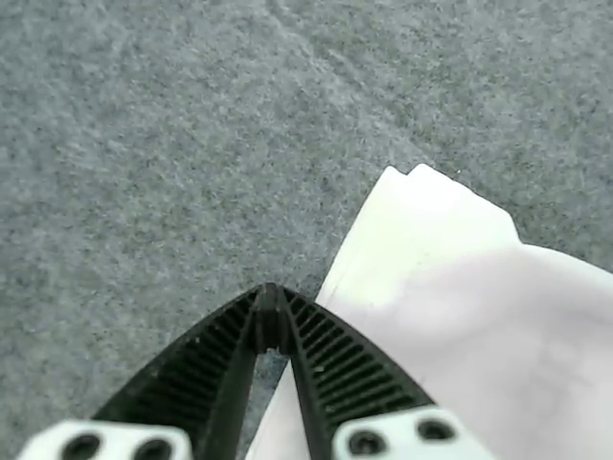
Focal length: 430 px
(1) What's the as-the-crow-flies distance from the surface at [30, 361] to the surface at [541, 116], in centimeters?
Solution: About 19.1cm
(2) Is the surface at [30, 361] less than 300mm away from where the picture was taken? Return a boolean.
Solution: True
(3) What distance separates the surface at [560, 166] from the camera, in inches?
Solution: About 6.0in
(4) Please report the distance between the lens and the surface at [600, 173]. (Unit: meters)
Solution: About 0.152m
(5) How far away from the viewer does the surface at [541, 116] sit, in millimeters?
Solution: About 154mm
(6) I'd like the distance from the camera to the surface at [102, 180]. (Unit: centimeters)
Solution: About 14.8cm
